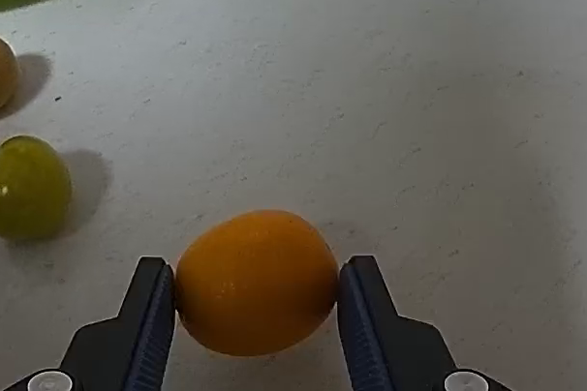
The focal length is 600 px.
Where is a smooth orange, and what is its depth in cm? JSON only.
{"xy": [260, 278], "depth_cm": 11.5}
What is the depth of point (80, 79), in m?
0.210
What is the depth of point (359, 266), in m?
0.114
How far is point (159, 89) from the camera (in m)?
0.205
